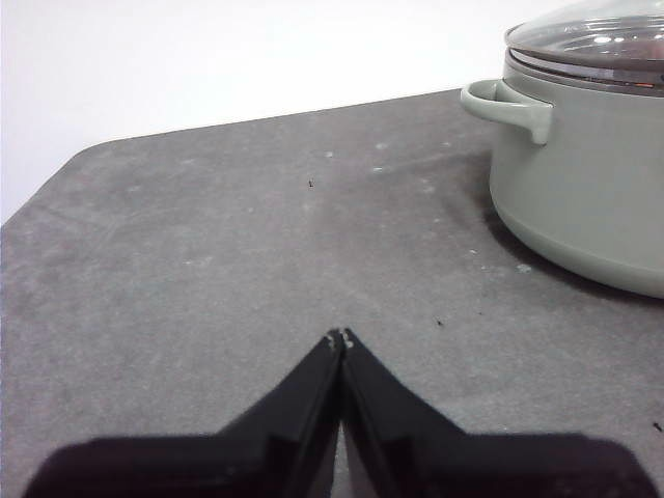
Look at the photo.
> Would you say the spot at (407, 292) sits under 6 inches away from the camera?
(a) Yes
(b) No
(b) No
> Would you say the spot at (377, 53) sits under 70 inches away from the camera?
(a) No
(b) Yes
(b) Yes
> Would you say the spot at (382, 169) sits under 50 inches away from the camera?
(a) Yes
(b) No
(a) Yes
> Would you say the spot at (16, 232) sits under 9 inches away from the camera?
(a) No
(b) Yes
(a) No
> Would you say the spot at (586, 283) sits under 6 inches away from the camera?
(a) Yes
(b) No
(b) No
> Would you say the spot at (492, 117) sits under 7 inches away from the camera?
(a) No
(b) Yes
(a) No
